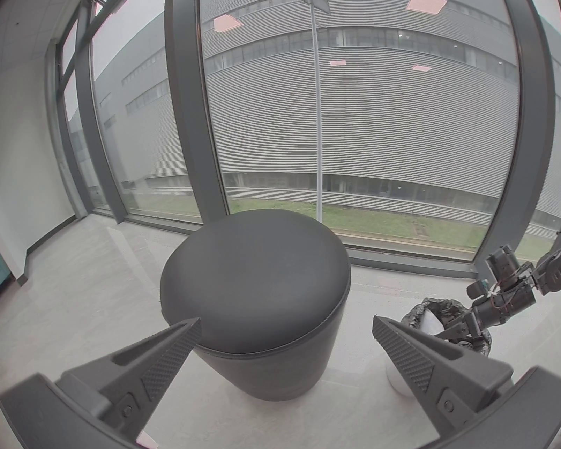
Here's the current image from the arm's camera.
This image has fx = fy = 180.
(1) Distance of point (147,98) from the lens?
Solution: Estimated at 32.5 in.
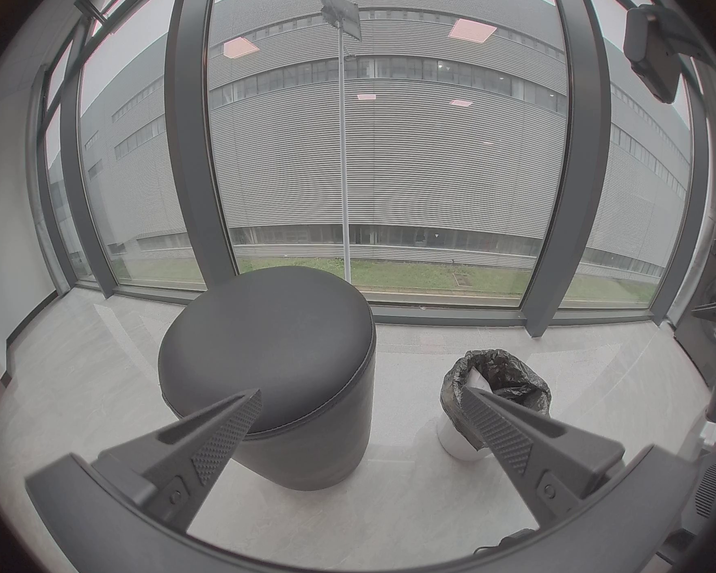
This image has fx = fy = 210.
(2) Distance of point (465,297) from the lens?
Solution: Estimated at 34.5 in.
